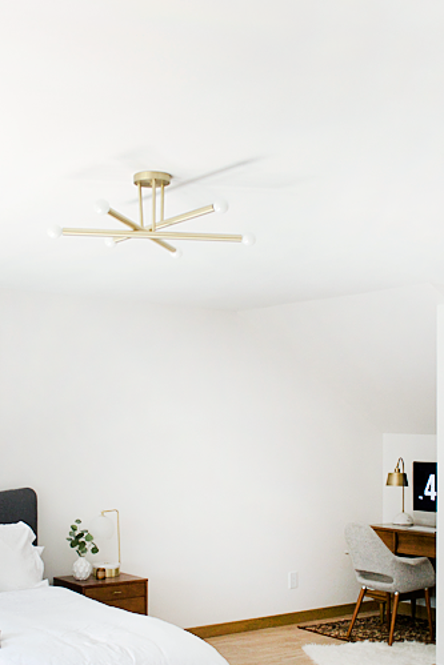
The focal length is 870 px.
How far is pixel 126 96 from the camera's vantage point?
101 inches

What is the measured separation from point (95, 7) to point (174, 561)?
491cm

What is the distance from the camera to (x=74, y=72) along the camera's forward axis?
2397 millimetres

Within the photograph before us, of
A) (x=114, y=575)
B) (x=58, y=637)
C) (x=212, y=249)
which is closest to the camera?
(x=58, y=637)

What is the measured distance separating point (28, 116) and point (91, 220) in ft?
4.25

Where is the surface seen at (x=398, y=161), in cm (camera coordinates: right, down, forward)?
(62, -59, 312)

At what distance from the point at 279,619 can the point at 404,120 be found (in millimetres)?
5070

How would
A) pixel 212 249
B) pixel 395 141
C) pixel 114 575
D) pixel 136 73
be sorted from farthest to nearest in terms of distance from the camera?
pixel 114 575 > pixel 212 249 > pixel 395 141 > pixel 136 73

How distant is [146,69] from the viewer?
2380 millimetres

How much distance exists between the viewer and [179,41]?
2224mm

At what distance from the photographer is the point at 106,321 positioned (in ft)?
20.3

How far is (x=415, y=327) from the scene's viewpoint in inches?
233

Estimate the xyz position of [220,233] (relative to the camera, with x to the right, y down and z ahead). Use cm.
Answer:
(-1, -47, 420)

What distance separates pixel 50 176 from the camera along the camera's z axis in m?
3.34

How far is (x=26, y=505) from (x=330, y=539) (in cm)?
292

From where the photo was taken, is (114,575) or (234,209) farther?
(114,575)

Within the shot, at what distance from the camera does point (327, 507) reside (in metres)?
7.31

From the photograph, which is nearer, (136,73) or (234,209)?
(136,73)

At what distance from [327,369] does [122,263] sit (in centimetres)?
275

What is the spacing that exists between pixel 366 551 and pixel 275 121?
4.25m

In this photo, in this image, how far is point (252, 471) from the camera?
22.6ft

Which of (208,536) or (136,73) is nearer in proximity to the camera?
(136,73)

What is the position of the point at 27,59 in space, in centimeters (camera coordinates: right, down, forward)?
(-51, -71, 232)
